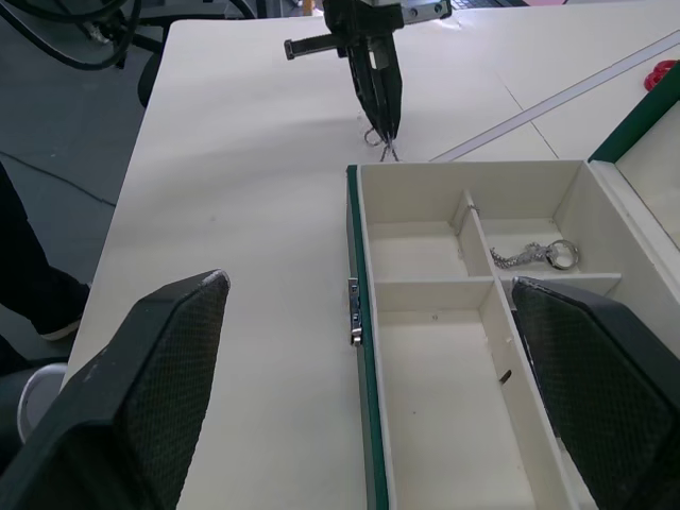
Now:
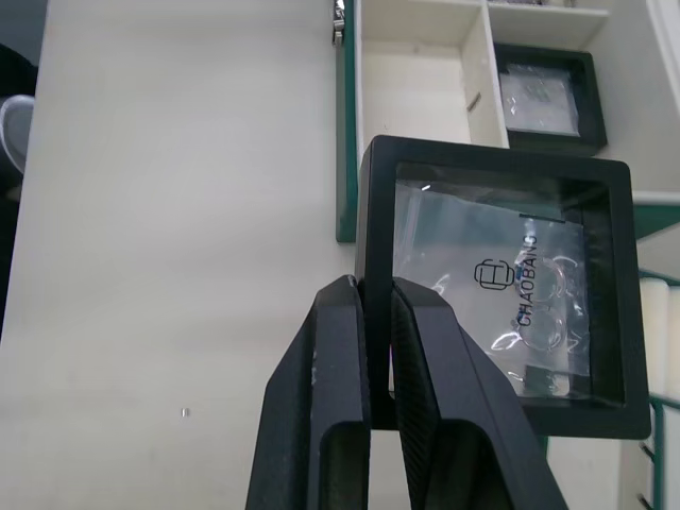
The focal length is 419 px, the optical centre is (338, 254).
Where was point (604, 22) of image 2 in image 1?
[621, 282]
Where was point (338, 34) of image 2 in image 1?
[356, 339]
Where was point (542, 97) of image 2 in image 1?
hidden
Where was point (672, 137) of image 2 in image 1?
out of view
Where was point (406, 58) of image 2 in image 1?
[426, 328]
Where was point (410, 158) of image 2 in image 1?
out of view
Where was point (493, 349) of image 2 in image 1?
out of view
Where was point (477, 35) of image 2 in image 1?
[495, 306]
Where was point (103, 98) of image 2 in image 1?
hidden
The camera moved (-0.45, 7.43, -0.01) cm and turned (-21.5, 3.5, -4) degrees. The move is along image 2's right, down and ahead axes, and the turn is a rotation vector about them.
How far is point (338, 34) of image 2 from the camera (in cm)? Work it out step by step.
Same point in image 1: (356, 339)
Lens distortion: small
Corrected for the turn = (356, 339) rotated by (21.5, -3.5, 4) degrees = (330, 180)
Disparity in y = 180 − 34 = 146 px
Pixels from centre = 180 − 254 = -74 px
Depth = (focal length × move down − pixels from centre × move ahead) ÷ disparity = (419 × 7.43 − (-74) × (-0.01)) ÷ 146 = (3113.17 − 0.74) ÷ 146 = 3112.43 ÷ 146 = 21.3 cm
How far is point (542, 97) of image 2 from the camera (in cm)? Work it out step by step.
Same point in image 1: hidden, so can't triangulate
Depth ≈ 25.4 cm
